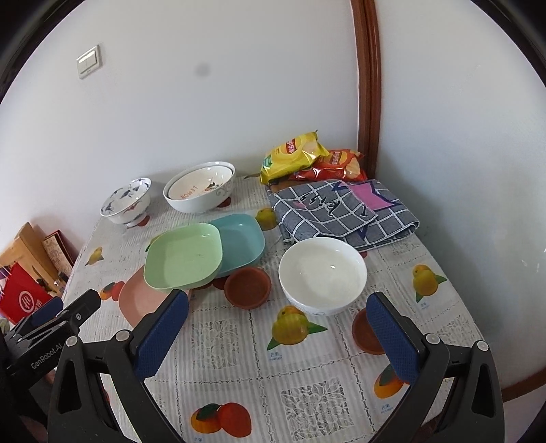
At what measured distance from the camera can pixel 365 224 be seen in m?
0.371

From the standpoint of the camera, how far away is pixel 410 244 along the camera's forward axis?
1.176 feet

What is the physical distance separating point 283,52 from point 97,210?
81.3 centimetres

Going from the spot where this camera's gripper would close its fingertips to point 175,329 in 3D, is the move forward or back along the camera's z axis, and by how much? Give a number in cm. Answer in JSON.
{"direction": "back", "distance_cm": 4.1}

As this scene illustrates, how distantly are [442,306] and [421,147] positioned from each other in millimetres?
389

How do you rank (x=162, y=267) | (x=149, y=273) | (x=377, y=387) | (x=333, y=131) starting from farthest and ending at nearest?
1. (x=333, y=131)
2. (x=162, y=267)
3. (x=149, y=273)
4. (x=377, y=387)

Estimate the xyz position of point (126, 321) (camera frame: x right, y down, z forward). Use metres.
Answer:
(-0.277, 0.165, 0.289)

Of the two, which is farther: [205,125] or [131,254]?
[205,125]

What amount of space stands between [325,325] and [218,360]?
15.9cm

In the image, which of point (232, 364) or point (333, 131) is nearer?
point (232, 364)

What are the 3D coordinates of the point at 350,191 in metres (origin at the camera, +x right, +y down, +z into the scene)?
(0.157, -0.088, 0.423)

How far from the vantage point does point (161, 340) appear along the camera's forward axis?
0.073 metres

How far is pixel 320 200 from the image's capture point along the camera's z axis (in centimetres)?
42.2

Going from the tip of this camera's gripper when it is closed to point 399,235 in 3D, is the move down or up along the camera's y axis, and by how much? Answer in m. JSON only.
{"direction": "up", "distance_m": 0.030}

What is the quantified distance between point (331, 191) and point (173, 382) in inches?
17.82

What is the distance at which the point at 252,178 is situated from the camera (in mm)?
601

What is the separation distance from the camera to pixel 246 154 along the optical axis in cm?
60.4

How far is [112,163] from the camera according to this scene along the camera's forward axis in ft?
1.623

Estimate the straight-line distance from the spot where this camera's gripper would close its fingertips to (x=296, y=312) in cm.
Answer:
18.9

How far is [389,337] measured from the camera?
3.04 inches

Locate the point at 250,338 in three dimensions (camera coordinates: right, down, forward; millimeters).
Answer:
(-38, 151, 271)

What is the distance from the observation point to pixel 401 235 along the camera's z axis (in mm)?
353

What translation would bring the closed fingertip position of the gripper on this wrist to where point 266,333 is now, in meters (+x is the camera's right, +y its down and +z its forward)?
(-0.017, 0.108, 0.147)

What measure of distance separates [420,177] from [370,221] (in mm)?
255

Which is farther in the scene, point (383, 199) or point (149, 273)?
point (383, 199)

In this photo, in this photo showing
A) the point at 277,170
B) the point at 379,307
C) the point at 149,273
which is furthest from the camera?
the point at 277,170

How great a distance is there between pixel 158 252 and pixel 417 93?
685mm
